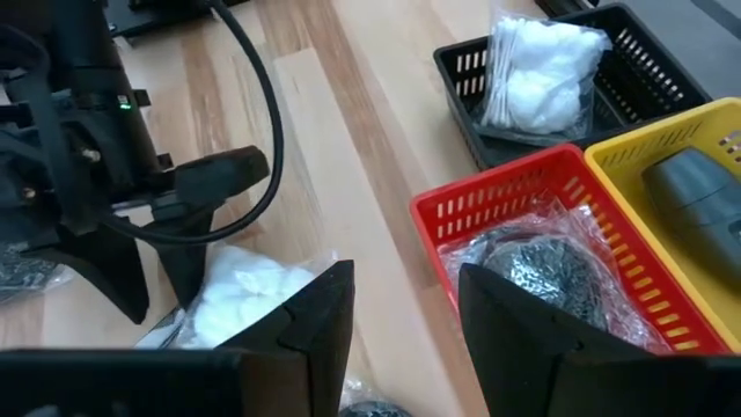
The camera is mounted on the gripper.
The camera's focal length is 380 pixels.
Q: Sideways direction to move the gripper away from the black bin @ x=646, y=88?
A: left
Q: With the yellow bin @ x=703, y=127 held fixed, is a leftward move what the gripper needs to line up with it? Yes or no?
A: no
Q: Would the fingertips overshoot the yellow bin @ x=703, y=127 if the gripper advanced 30 cm? Yes or no?
A: yes
